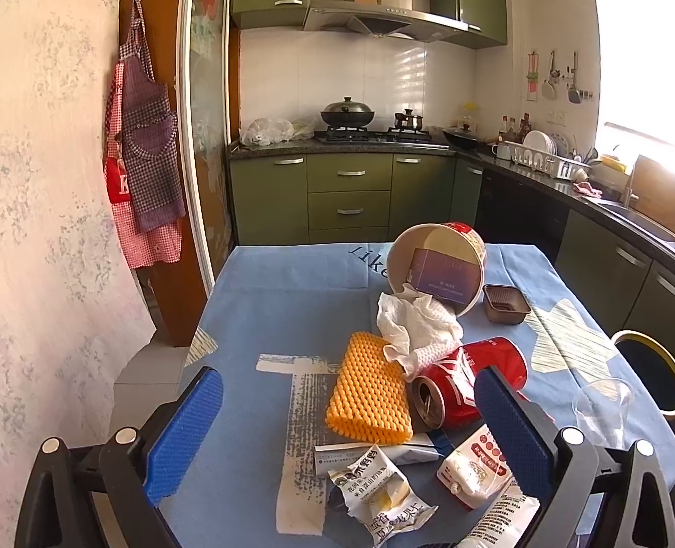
Distance of the spot at pixel x=403, y=415 from the lens (centimeters)? Number only.
23.3

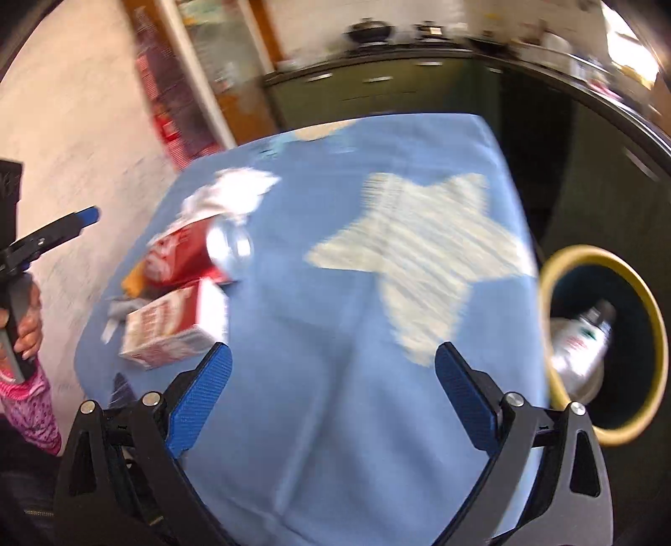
Distance of the spot at pixel x=504, y=363 from the lens (centimeters)? Number only.
13.3

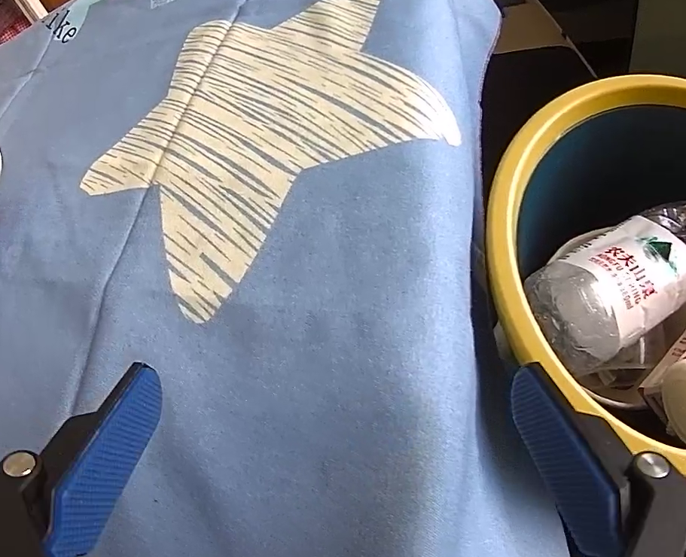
Distance of the spot at pixel x=313, y=517 from the lens (centimeters)? Number only.
12.7

